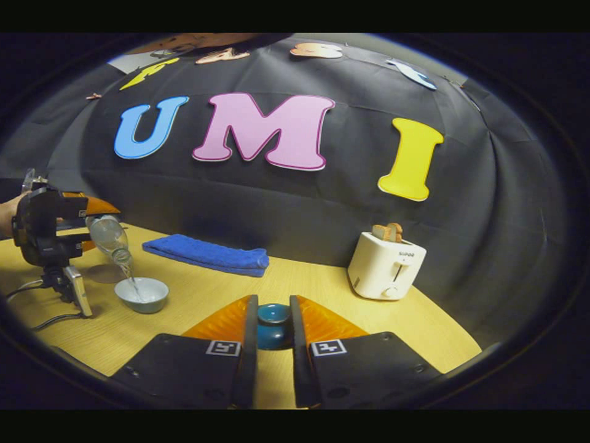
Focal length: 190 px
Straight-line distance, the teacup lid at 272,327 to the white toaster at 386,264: 32 centimeters.
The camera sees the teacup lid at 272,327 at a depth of 10 centimeters.
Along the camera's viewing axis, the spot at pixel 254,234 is 54 centimeters out.
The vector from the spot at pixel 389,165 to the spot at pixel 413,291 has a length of 42 centimeters.
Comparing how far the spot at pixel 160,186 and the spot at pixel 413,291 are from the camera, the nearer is the spot at pixel 413,291.
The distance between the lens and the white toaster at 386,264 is 34 centimeters.
